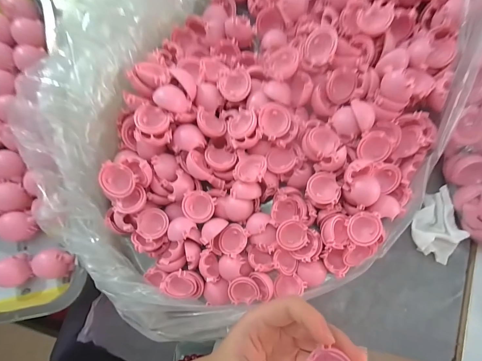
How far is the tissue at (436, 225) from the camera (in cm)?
25.7
